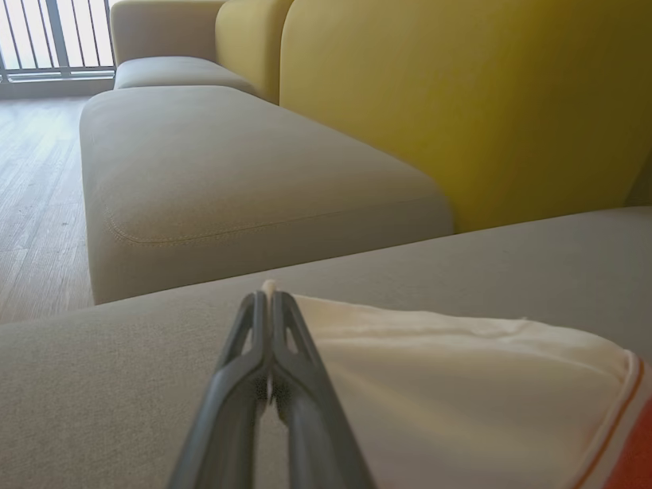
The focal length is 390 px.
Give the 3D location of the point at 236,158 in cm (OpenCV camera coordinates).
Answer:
(-15.0, -14.4, 63.7)

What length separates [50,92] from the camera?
8.827 feet

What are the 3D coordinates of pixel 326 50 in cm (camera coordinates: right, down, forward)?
(-0.1, -54.3, 109.6)

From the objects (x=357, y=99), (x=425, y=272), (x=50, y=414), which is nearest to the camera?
(x=50, y=414)

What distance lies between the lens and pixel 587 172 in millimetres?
685

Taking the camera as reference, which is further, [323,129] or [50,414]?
[323,129]

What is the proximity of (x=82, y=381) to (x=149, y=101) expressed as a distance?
3.200ft

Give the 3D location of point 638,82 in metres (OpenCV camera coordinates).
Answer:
(0.453, -0.237, 0.621)

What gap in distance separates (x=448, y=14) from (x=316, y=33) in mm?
555

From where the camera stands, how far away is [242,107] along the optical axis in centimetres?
97.1

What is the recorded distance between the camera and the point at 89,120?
2.903 feet

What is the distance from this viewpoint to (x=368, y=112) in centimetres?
93.2

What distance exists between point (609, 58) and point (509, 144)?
0.544 feet

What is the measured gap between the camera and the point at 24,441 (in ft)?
0.594

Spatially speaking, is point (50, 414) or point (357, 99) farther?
point (357, 99)

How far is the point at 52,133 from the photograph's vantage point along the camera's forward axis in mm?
1920

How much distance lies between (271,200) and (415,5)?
523 mm

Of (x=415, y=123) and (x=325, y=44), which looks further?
(x=325, y=44)

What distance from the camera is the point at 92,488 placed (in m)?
0.165

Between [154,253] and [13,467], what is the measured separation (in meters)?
0.303

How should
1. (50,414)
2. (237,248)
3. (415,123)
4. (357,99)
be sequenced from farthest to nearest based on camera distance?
(357,99), (415,123), (237,248), (50,414)

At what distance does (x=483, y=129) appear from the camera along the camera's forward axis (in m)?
0.657

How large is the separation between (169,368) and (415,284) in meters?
0.201
